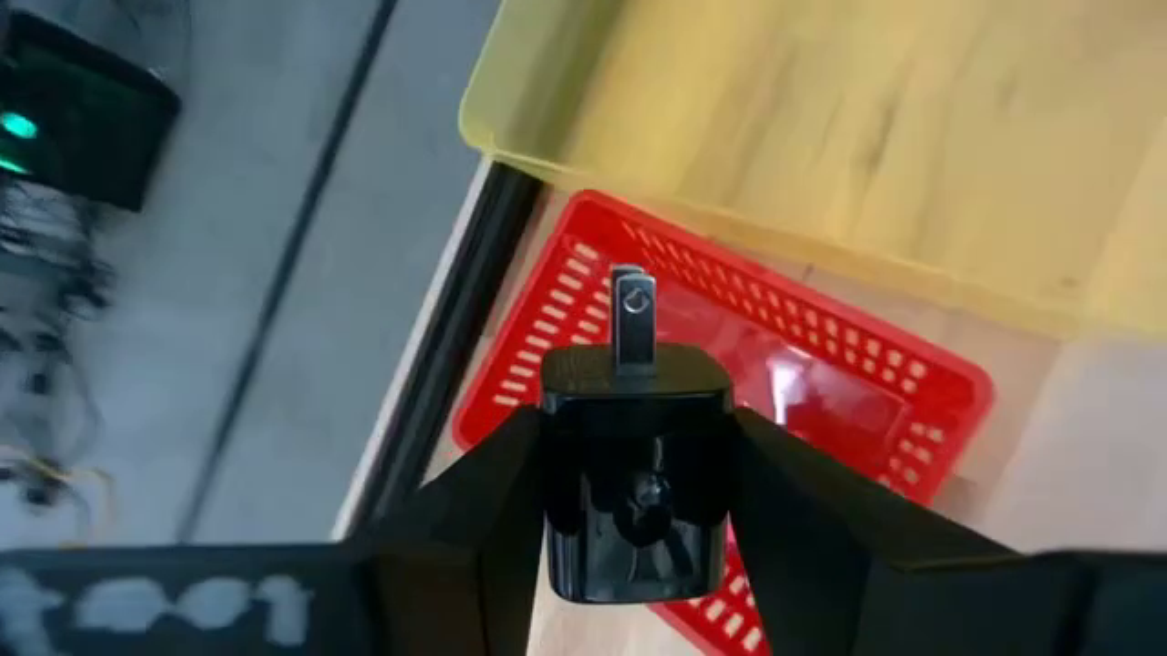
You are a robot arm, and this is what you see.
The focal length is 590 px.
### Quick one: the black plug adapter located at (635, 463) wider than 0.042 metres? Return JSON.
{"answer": false}

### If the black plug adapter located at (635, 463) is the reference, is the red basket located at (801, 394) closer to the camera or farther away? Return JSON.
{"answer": "farther"}

